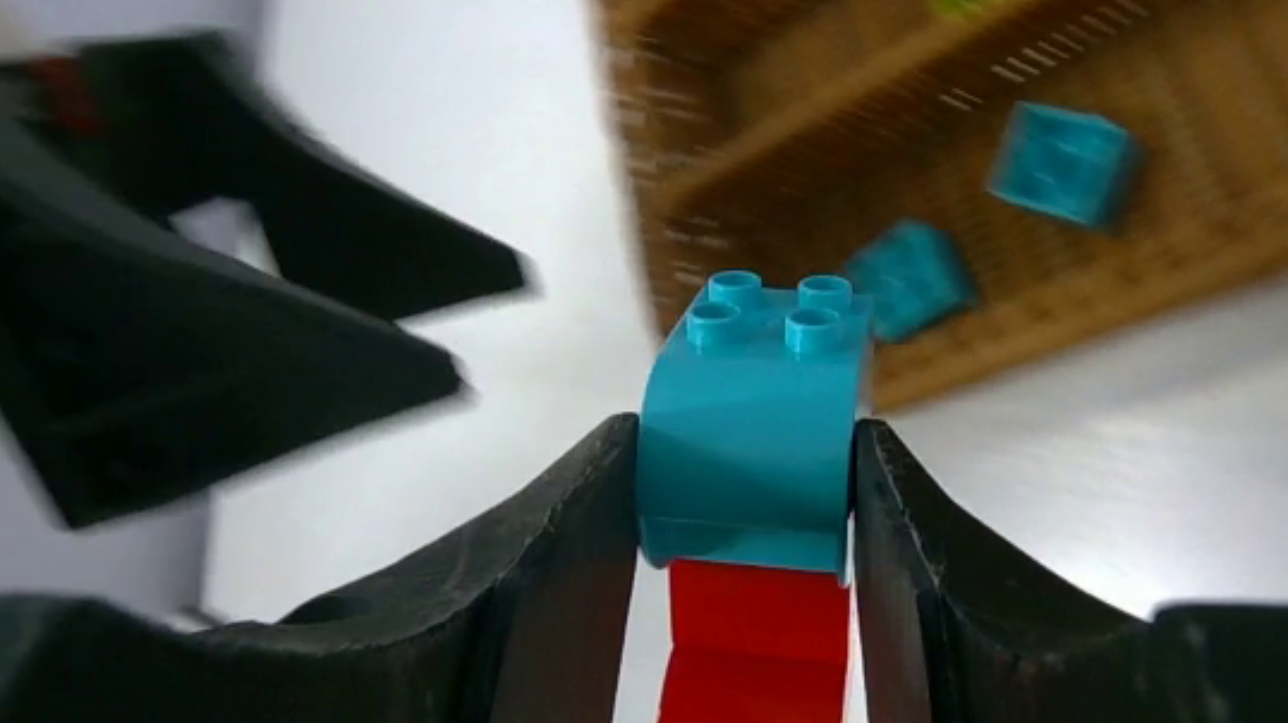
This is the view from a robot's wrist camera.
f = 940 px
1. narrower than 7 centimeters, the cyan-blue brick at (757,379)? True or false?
true
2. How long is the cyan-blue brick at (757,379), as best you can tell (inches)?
around 2.0 inches
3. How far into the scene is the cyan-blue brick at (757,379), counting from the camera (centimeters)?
The depth is 14.7 centimeters.
